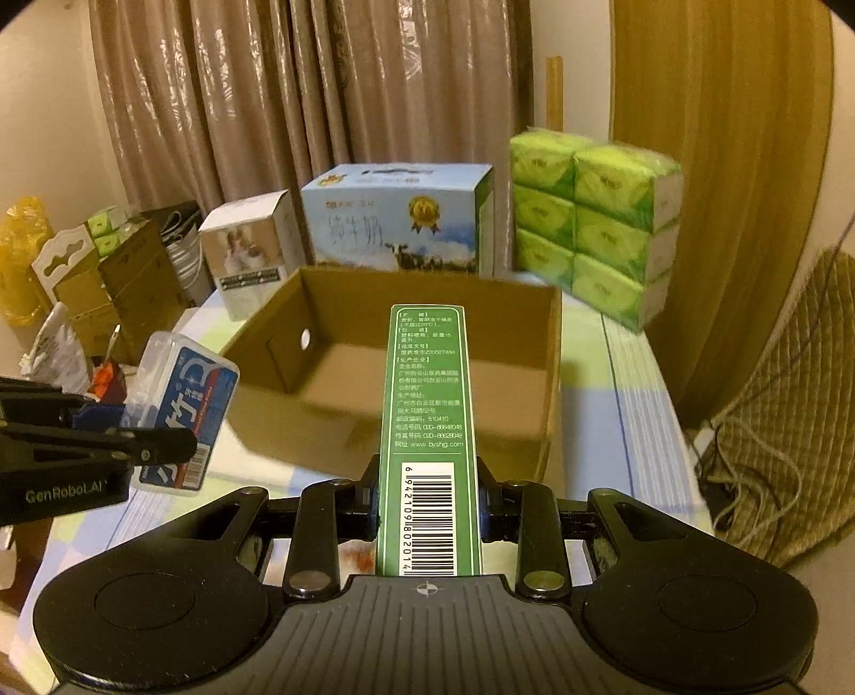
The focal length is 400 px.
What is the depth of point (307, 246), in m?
0.736
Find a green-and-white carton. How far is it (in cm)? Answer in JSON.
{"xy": [428, 534], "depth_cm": 9.6}
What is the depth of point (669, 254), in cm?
49.0
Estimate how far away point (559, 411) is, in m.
0.445
